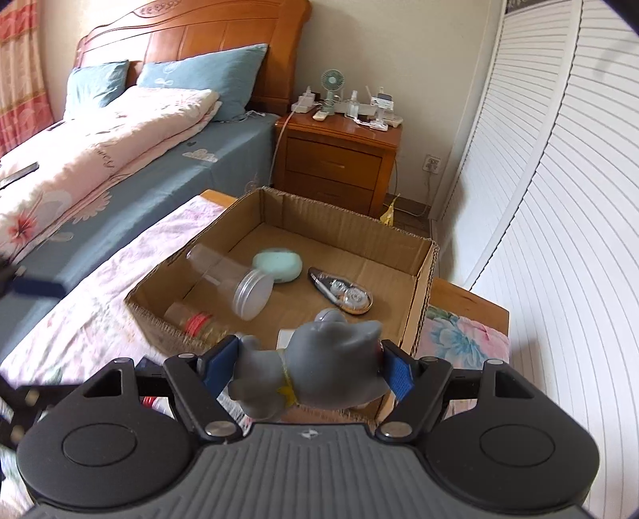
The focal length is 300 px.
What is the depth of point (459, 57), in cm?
93.2
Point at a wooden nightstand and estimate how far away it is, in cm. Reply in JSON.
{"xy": [340, 160], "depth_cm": 107.4}
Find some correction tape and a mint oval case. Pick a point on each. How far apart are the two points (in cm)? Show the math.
Correction tape: pixel (342, 292), depth ~ 33.8 cm
Mint oval case: pixel (278, 266), depth ~ 34.4 cm
Gap across the image ~ 7.9 cm
Depth gap = 34.4 - 33.8 = 0.6 cm
Distance = sqrt(gap across the image**2 + depth gap**2) = sqrt(7.9**2 + 0.6**2) = 7.9 cm
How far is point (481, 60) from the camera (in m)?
0.887
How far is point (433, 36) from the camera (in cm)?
90.7
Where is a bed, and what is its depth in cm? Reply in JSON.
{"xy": [120, 140], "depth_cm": 67.4}
